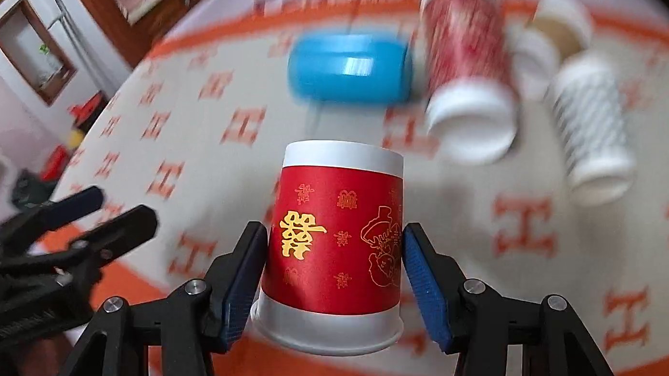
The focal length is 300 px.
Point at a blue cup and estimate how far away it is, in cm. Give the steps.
Pixel: (332, 67)
Endpoints: (349, 103), (350, 33)
Apparent size = sqrt((350 - 349)**2 + (103 - 33)**2) = 70 px
Real size ~ 6.1 cm
Depth = focal length * real size / apparent size = 300 * 6.1 / 70 = 26.1 cm
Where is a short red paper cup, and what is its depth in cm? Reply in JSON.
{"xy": [329, 294], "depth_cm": 9.3}
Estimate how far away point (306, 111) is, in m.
0.29
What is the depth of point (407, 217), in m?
0.20
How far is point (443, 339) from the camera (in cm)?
6.5
